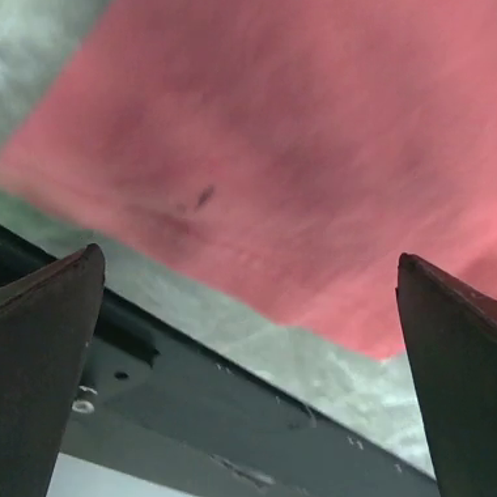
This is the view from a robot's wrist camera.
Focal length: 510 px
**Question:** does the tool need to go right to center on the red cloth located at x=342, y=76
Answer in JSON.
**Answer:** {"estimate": true}

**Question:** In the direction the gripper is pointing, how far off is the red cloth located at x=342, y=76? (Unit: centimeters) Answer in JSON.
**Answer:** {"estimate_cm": 4.1}

